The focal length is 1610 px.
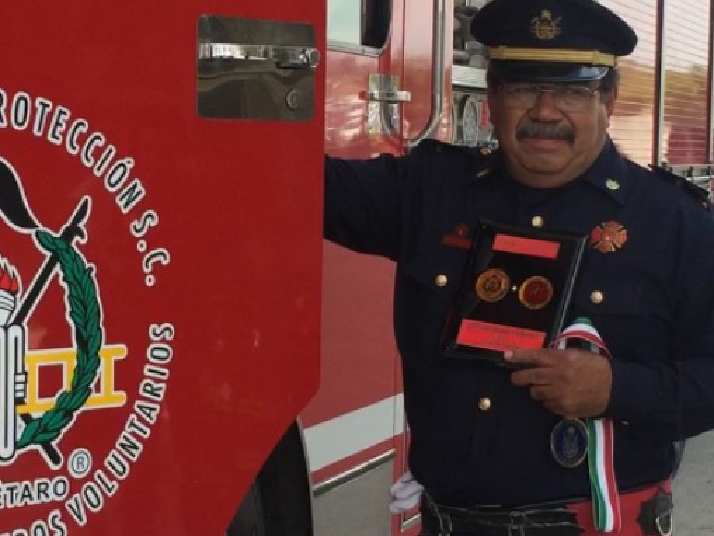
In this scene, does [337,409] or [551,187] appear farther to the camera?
[337,409]

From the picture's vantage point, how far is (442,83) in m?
4.10

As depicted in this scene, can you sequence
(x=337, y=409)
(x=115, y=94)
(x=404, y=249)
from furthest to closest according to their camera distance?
(x=337, y=409) > (x=404, y=249) > (x=115, y=94)

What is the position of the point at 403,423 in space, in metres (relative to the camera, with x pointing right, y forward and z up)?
(0.12, 4.08, -0.39)

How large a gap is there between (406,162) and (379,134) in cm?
98

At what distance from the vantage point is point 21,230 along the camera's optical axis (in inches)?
86.4

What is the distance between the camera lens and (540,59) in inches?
99.8

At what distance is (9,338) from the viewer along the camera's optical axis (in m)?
2.18

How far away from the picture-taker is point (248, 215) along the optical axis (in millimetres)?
2547

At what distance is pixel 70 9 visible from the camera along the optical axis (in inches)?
89.1

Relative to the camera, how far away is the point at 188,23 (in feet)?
7.99

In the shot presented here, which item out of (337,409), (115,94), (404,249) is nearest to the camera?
(115,94)

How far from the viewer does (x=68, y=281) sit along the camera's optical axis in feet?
7.43

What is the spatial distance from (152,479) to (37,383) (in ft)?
0.92

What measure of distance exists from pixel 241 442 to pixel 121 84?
0.61m

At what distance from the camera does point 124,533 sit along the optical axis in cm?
238

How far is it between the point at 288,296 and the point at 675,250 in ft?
2.03

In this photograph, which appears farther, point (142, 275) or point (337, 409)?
point (337, 409)

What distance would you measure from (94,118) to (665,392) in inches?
37.8

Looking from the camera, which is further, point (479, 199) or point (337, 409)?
point (337, 409)

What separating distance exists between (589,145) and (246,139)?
0.54 metres

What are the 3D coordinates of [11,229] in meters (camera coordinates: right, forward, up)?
(-0.47, 2.18, 0.05)

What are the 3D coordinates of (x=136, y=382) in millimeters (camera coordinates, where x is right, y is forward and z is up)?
(-326, 2373, -169)
